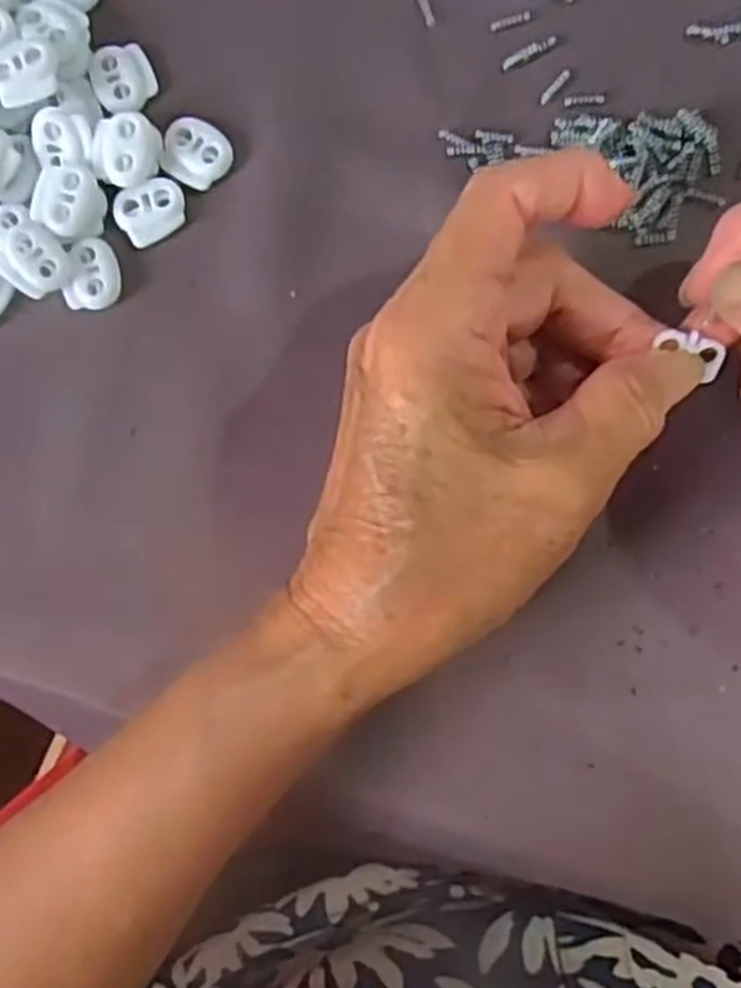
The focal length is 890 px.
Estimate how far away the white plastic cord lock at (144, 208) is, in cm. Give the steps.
Endpoints: (118, 227), (184, 194)
True span ≈ 2.3 cm
Span in pixels = √((184 − 118)² + (227 − 194)²) = 74 px
Depth = focal length × true span ÷ span in pixels = 890 × 2.3 ÷ 74 = 27.7 cm
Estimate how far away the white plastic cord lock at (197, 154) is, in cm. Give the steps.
Endpoints: (198, 118), (198, 191)
True span ≈ 2.3 cm
Span in pixels = 191 − 118 = 73 px
Depth = focal length × true span ÷ span in pixels = 890 × 2.3 ÷ 73 = 28.0 cm
